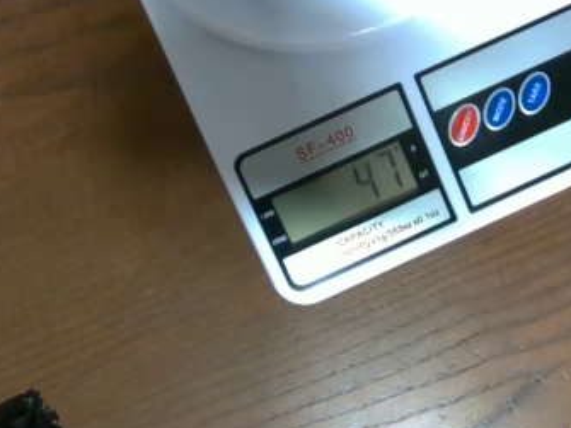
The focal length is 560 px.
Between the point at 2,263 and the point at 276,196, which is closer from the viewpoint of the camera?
the point at 276,196

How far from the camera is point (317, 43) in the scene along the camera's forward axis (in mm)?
194

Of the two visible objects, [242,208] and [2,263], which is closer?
[242,208]

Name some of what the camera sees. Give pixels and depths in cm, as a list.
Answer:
- scale (519, 0): 19.9 cm

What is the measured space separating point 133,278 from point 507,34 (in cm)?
17.1

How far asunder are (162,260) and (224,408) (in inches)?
2.54

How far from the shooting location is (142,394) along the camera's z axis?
0.733 ft

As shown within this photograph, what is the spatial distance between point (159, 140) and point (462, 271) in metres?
0.133

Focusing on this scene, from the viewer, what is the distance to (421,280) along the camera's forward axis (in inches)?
8.62

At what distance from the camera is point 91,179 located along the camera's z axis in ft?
0.747

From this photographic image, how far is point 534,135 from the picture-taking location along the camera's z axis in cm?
20.3

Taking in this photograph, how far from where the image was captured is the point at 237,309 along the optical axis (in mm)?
223

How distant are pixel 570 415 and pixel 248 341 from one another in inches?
5.29

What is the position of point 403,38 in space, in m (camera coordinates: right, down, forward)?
(0.043, -0.063, 0.200)

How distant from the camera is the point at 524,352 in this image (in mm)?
216

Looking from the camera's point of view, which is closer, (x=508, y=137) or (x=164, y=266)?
(x=508, y=137)

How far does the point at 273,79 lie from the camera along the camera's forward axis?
0.202 metres

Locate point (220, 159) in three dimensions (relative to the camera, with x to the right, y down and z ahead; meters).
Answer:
(-0.023, -0.020, 0.204)
